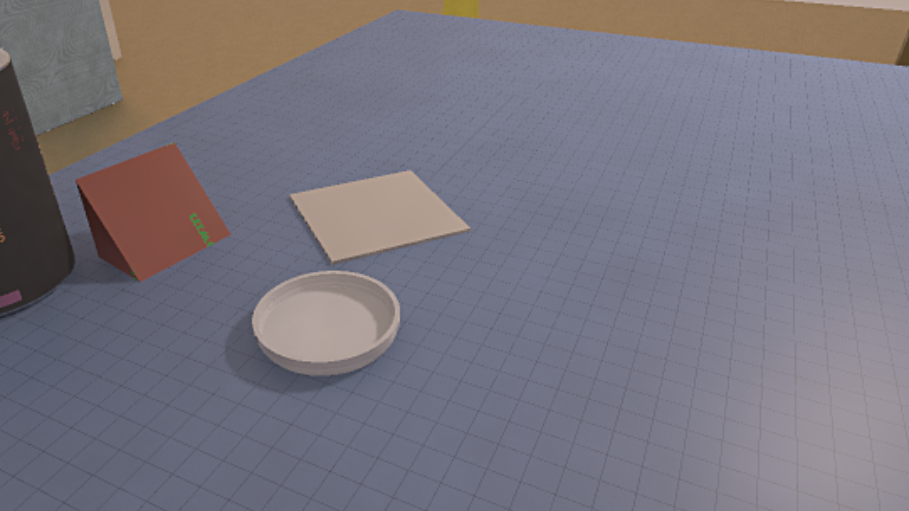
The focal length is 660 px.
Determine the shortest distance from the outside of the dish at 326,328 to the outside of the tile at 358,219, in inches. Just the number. 0.8
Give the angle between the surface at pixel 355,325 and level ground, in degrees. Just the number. 0
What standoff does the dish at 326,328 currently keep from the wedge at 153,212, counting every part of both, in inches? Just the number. 2.6
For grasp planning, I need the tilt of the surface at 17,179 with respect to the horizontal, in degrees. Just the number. 90
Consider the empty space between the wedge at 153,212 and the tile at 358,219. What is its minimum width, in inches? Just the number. 1.6
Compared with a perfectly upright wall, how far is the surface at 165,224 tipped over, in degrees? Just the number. 40
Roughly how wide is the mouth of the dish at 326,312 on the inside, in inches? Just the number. 2.3
